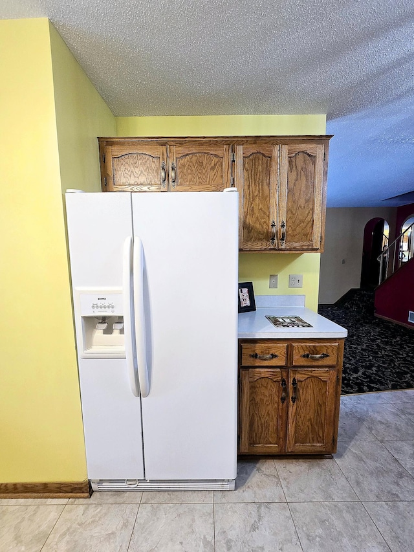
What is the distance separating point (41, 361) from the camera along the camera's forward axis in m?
1.54

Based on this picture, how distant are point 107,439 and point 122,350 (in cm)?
57

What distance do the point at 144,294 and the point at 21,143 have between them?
1043mm

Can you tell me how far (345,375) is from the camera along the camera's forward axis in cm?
311

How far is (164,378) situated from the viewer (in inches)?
59.8

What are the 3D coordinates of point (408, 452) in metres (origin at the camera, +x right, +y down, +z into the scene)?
(1.53, 1.34, 1.96)

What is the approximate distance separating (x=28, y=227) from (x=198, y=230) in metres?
0.96

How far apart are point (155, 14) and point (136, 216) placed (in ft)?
3.16

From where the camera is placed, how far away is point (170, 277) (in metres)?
1.45

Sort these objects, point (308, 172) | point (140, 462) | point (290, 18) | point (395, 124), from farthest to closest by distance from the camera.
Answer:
point (395, 124) → point (308, 172) → point (140, 462) → point (290, 18)

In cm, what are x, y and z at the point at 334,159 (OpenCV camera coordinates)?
(161, -147, 326)

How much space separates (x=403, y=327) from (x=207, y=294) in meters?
5.41

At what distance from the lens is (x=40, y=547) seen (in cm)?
135

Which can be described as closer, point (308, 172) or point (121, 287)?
point (121, 287)

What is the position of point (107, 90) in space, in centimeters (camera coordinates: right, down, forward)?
(-71, -133, 184)

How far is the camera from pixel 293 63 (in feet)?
5.15

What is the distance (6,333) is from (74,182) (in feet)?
3.20

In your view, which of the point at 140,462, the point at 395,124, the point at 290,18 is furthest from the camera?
the point at 395,124

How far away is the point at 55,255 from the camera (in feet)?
4.80

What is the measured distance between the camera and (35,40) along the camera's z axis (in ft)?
4.38

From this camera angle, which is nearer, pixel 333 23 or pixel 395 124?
pixel 333 23

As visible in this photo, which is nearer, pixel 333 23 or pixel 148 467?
pixel 333 23

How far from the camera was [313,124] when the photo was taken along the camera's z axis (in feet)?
7.10
